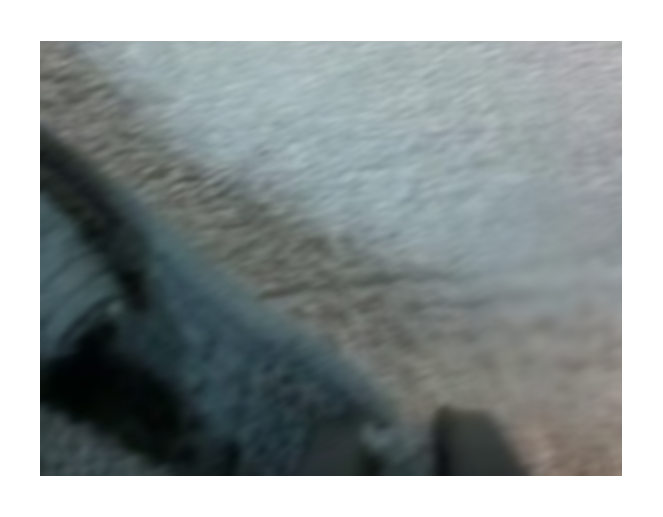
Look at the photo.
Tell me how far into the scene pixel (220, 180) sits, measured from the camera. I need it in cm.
18.2cm
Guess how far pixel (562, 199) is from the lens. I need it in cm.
17.4cm
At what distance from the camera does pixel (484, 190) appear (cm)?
17.5cm
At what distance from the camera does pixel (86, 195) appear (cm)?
16.0cm
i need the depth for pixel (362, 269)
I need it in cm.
17.8cm
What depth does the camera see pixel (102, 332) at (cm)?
15.2cm
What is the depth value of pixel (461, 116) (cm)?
17.7cm
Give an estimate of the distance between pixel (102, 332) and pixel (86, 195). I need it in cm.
2.1cm
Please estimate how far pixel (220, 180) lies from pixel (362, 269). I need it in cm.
2.9cm
